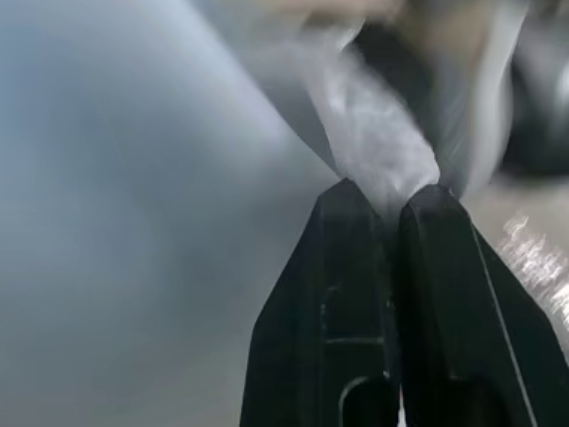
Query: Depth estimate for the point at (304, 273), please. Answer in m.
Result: Somewhere near 0.070 meters.
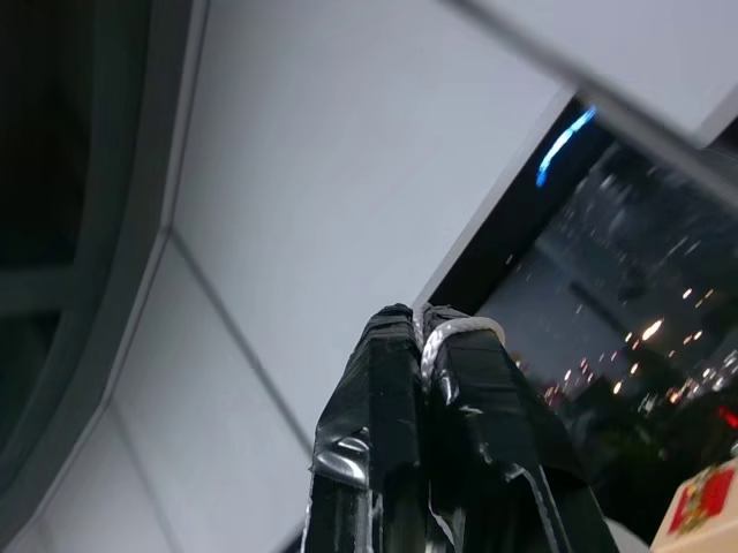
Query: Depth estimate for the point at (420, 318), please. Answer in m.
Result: Somewhere near 0.081 meters.
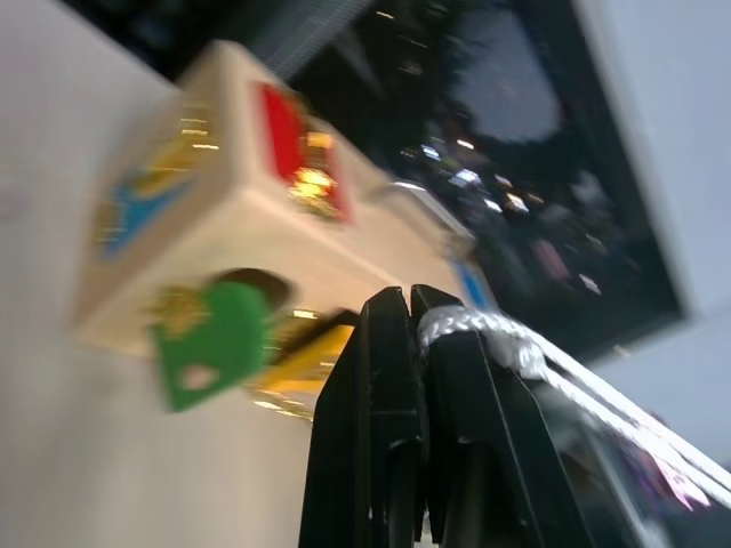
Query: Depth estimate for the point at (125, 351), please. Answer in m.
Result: Somewhere near 0.248 meters.
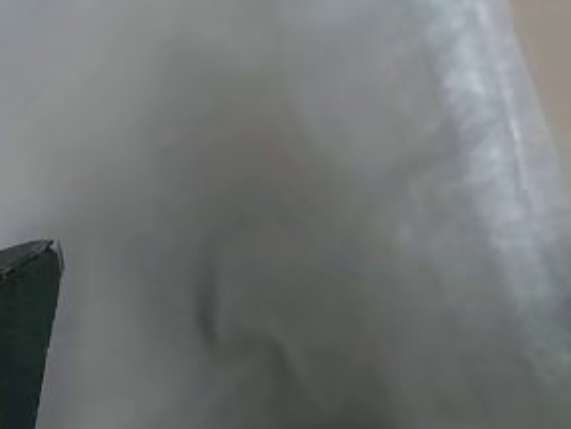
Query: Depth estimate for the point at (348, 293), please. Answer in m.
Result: Somewhere near 0.102 meters.
